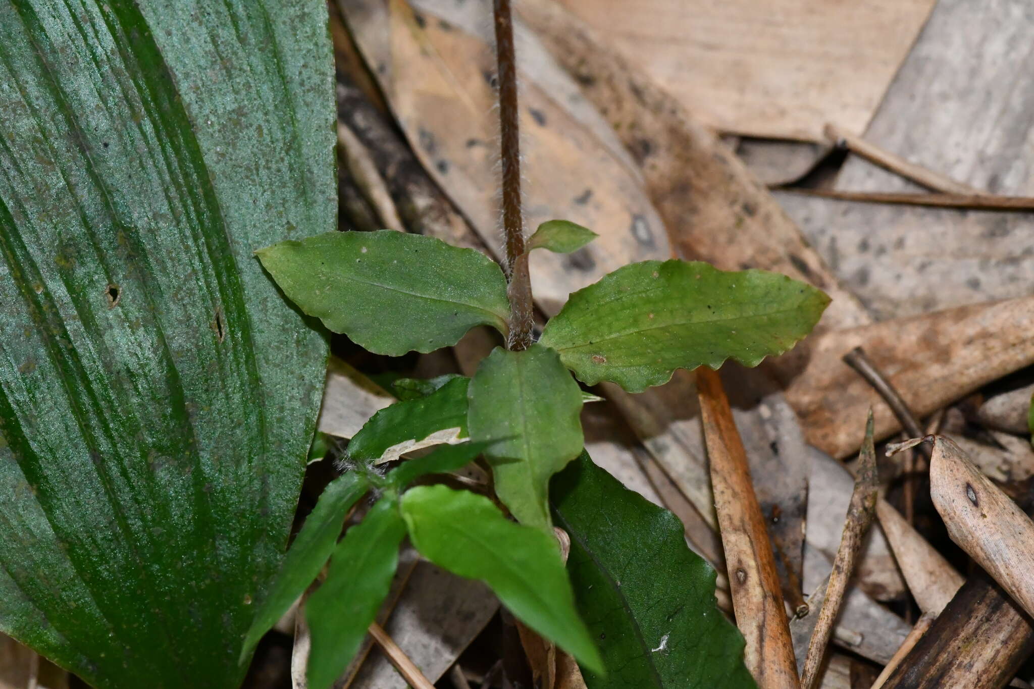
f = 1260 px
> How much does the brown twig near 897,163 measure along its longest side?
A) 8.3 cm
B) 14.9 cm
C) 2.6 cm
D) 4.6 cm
C
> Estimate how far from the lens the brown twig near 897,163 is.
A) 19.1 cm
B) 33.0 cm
A
